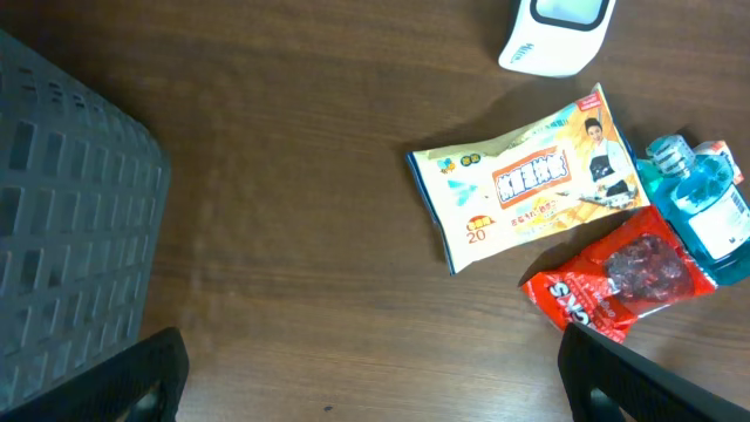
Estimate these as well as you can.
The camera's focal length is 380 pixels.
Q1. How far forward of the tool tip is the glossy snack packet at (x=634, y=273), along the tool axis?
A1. The glossy snack packet at (x=634, y=273) lies ahead of the gripper tips, along the gripper axis, by 25.6 centimeters.

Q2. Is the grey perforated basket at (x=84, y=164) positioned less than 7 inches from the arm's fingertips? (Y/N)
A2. N.

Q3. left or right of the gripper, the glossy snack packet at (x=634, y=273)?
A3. To bring the tool in line with the glossy snack packet at (x=634, y=273), nudge it right.

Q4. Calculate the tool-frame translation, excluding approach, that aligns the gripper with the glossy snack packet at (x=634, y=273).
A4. In gripper coordinates, pointing the fingers straight at the glossy snack packet at (x=634, y=273) calls for a shift of 27.0 centimeters to the right and 15.9 centimeters down.

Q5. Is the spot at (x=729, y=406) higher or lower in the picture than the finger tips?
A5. In the picture, the spot at (x=729, y=406) appears lower than the finger tips.

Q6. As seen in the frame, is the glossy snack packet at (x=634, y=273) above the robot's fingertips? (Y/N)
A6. Y.

